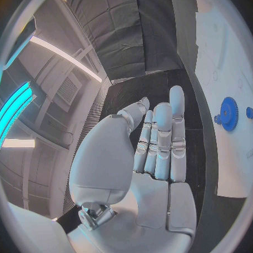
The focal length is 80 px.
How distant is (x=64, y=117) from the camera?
1.473 meters

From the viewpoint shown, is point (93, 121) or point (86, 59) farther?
point (86, 59)

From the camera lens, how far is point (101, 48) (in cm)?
86.7

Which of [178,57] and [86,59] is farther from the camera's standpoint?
[86,59]

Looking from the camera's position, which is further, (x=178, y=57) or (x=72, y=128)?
(x=72, y=128)

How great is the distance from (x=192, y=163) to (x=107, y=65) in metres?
1.567

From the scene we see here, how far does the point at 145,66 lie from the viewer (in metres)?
1.026

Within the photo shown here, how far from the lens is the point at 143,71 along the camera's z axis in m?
1.045

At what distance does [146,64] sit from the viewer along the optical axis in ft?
3.250

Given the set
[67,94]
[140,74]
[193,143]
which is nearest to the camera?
[193,143]

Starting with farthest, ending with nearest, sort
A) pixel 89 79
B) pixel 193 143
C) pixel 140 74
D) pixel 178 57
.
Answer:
pixel 89 79 → pixel 140 74 → pixel 178 57 → pixel 193 143

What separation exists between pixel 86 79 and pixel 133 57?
171.2 cm

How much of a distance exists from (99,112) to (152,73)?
1167 mm

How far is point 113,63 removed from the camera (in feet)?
3.451

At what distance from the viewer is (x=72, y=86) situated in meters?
1.553

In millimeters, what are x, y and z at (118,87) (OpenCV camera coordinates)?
(-158, -617, 1440)

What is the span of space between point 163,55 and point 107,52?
829 millimetres

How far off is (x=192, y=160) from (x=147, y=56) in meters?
1.185

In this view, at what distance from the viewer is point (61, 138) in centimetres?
134.4

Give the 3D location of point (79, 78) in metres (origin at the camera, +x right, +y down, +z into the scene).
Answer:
(-1.296, -1.065, 1.680)

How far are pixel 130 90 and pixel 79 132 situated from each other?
1368 mm

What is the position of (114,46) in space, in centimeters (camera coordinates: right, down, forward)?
(-17.1, -90.0, 83.9)

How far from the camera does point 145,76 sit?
1.145 m
